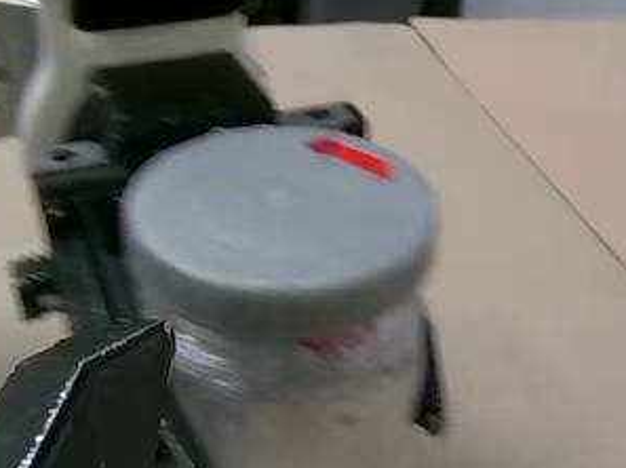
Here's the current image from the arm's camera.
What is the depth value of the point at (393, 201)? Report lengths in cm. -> Roughly 13.7 cm.
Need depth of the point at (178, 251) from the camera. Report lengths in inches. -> Roughly 4.9 in.
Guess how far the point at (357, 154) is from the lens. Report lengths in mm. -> Roughly 149 mm.
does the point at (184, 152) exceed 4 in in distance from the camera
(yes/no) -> Yes.
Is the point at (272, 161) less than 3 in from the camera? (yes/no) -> No.
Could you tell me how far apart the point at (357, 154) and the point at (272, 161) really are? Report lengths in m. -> Roughly 0.015 m.
